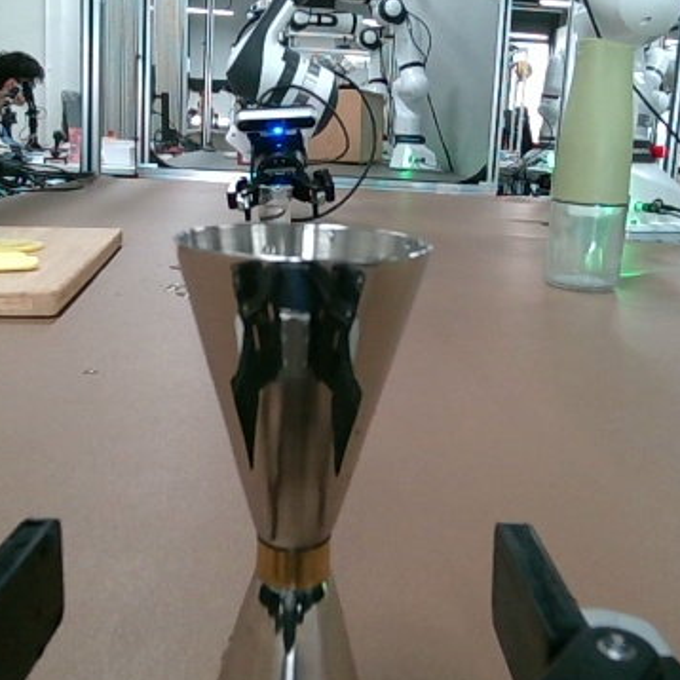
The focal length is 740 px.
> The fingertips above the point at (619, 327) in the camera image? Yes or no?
no
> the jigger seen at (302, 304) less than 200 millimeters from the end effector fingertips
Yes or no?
yes
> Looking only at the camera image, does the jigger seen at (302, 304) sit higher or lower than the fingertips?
higher
